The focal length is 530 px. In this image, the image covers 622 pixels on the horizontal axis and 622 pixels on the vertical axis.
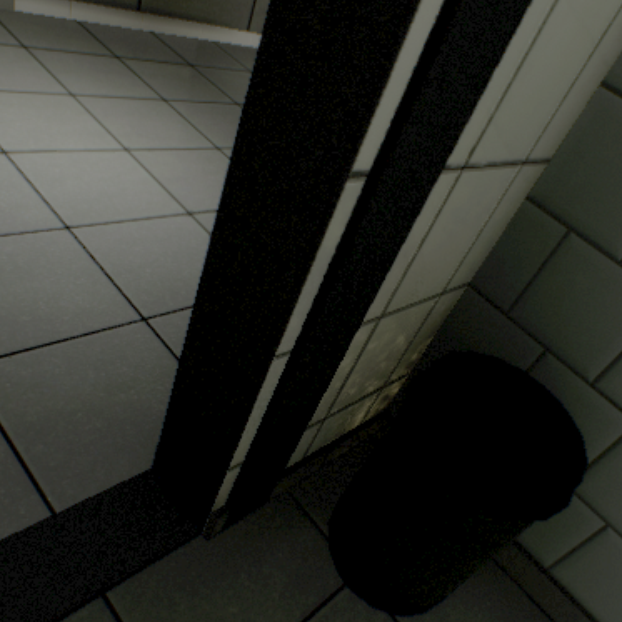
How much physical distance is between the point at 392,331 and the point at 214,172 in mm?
1729

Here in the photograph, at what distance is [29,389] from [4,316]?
28 cm

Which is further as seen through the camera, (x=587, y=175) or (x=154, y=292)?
(x=154, y=292)

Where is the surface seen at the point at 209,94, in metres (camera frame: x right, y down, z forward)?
(-0.60, -1.28, 3.38)

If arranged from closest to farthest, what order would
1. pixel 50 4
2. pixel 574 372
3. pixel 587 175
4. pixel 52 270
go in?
1. pixel 587 175
2. pixel 574 372
3. pixel 52 270
4. pixel 50 4

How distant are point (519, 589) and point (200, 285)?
1.20 meters

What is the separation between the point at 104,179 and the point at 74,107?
24.3 inches

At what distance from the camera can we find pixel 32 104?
2.54m

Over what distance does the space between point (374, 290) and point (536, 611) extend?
3.54ft

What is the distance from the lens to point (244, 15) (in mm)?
4266

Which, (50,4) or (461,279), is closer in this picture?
(461,279)

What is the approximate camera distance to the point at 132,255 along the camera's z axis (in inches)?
76.9

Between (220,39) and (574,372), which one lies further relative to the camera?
(220,39)

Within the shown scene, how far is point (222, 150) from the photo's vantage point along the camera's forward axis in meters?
2.85

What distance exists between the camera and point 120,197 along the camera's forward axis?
221cm

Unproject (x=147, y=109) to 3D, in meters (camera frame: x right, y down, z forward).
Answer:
(-0.83, -1.02, 2.91)

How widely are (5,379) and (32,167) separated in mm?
1082

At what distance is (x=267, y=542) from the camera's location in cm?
127

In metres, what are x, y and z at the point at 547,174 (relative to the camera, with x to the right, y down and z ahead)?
(0.51, -0.29, 1.15)

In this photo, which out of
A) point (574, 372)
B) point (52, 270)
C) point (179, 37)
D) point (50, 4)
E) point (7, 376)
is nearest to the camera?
point (574, 372)

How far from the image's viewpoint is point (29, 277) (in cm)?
170

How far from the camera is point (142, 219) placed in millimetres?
2144

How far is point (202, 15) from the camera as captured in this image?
4050mm
